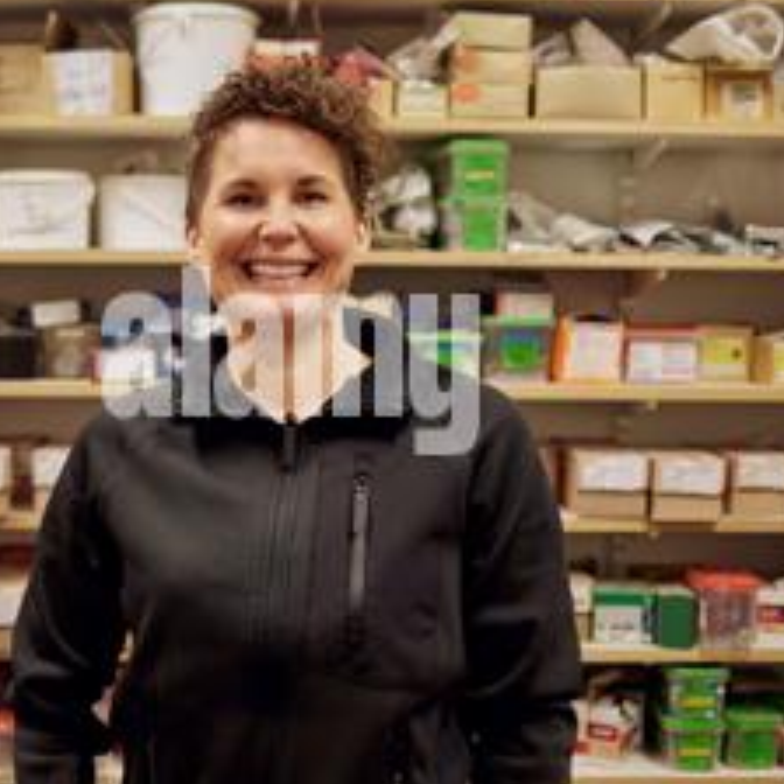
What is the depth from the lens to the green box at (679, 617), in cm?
221.3
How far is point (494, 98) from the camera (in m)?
2.154
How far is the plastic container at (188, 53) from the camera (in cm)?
210.4
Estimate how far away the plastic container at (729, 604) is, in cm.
221.9
